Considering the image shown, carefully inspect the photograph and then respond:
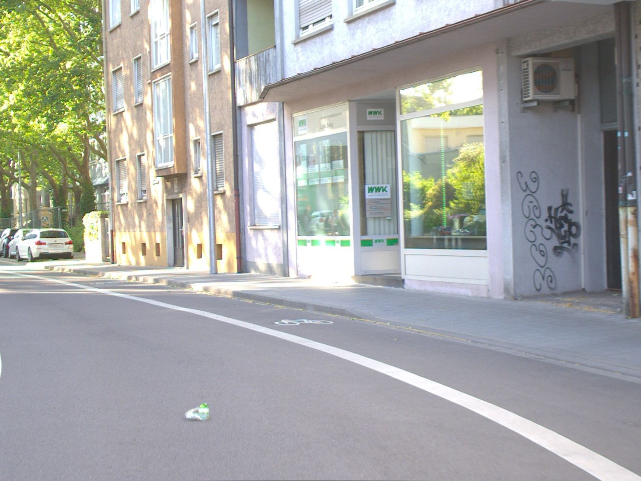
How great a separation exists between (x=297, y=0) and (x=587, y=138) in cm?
1067

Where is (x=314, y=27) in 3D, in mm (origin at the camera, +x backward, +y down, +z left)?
(-28364, -4363, 125)

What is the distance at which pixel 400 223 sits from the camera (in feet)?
84.6

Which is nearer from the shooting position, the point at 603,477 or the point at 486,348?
the point at 603,477

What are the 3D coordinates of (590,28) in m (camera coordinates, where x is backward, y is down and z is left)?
(-17.75, -2.72, -3.49)

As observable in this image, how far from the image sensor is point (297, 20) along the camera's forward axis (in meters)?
28.9

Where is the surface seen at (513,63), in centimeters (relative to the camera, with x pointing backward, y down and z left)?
(-1950, -249, -274)

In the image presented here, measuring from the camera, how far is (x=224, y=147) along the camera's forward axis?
113 ft

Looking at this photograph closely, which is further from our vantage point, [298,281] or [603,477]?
[298,281]

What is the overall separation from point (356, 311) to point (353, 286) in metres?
3.69

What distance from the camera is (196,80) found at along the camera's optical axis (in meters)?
36.8

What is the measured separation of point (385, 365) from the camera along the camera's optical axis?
12.9m

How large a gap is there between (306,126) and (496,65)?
8886 mm

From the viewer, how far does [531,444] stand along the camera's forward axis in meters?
8.63

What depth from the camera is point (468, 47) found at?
2096 cm

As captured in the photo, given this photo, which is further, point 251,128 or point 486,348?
point 251,128

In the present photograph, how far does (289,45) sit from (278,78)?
0.97 meters

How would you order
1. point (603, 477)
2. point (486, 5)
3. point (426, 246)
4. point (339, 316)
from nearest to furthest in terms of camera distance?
point (603, 477), point (339, 316), point (486, 5), point (426, 246)

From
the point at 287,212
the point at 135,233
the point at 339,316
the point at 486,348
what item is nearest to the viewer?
the point at 486,348

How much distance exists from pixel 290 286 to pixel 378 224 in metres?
2.43

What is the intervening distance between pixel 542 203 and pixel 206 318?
5.03m

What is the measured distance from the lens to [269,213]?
1246 inches

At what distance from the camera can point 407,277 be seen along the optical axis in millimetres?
23661
